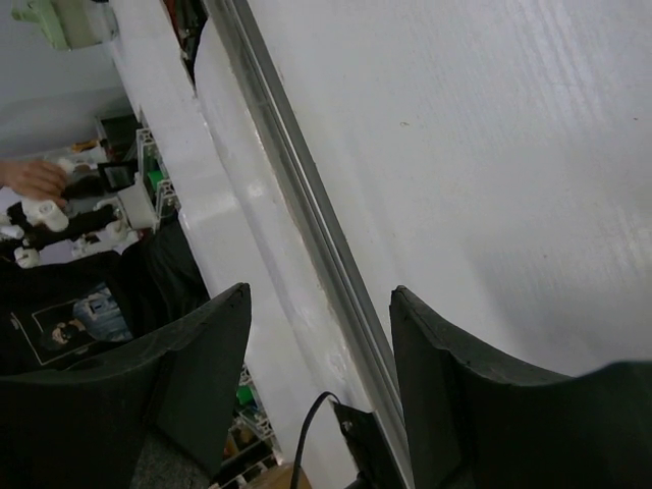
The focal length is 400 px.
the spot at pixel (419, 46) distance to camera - 7.6 in
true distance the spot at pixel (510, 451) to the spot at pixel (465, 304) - 7.0 in
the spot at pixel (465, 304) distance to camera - 8.9 in
